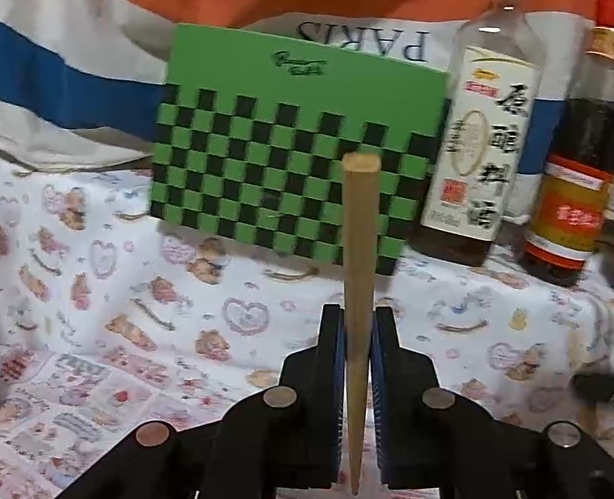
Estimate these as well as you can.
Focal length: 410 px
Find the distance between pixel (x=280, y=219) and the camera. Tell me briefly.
The depth is 258 millimeters.
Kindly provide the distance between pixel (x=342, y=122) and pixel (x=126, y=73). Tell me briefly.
Approximately 201 millimeters.
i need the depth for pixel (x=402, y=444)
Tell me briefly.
Approximately 69 millimeters.
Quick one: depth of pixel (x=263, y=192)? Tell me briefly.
It's 253 millimeters away.
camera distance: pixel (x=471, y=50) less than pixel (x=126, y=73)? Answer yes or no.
yes
